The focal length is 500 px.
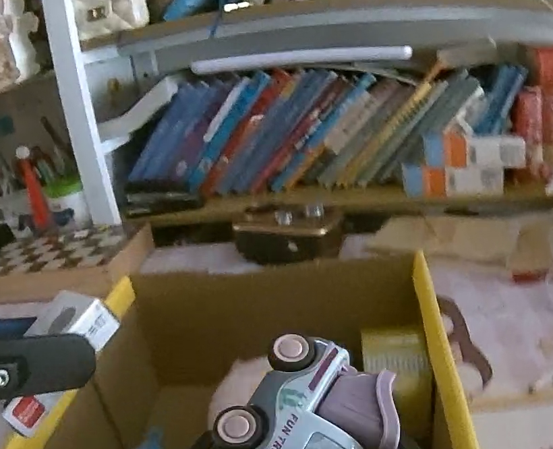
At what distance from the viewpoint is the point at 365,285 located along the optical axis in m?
0.37

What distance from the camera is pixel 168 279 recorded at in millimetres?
391

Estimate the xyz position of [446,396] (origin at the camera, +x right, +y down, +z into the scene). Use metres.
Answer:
(0.084, 0.083, 0.227)

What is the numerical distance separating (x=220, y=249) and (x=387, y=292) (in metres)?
0.38

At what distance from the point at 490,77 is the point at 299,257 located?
16.03 inches

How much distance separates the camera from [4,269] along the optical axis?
26.39 inches

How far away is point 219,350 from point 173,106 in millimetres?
482

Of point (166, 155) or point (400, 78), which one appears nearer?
point (400, 78)

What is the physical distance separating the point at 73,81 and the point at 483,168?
1.970 ft

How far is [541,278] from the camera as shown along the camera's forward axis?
1.693 ft

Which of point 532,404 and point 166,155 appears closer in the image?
point 532,404

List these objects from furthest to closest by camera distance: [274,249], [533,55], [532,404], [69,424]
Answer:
[533,55] > [274,249] > [532,404] > [69,424]

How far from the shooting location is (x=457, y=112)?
0.70m

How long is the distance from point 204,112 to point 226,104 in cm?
3.8

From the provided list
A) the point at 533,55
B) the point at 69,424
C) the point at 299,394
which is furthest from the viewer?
the point at 533,55

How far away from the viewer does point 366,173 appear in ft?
2.49

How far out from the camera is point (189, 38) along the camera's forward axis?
2.521 feet

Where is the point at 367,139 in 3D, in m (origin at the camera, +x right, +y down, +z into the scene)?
(0.134, -0.130, 0.743)

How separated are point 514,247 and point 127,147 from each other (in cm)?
61.2

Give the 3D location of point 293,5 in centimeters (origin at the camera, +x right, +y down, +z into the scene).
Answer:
(1.9, -29.7, 63.3)

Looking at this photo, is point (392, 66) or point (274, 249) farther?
point (392, 66)

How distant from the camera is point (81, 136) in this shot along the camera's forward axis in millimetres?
711

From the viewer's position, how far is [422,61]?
716mm
